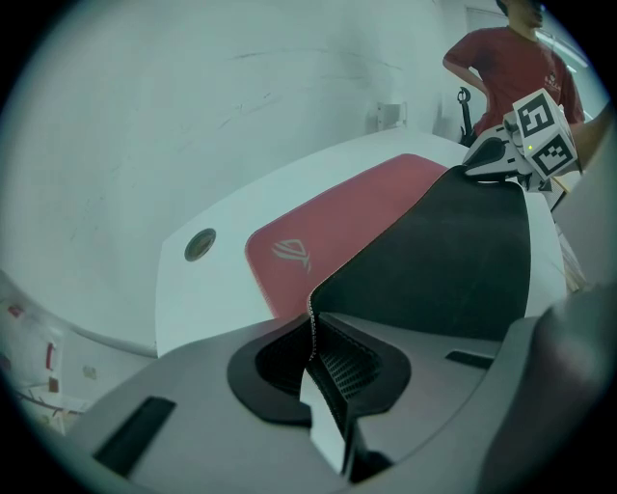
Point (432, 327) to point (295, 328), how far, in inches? Around 5.2 inches.
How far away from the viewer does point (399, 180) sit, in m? Around 0.202 meters.
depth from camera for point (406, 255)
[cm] Around 13.7 centimeters.
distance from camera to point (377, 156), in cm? Around 27.3 centimeters.
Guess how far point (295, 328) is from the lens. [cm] Around 8.5 centimeters.
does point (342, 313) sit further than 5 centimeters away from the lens Yes.
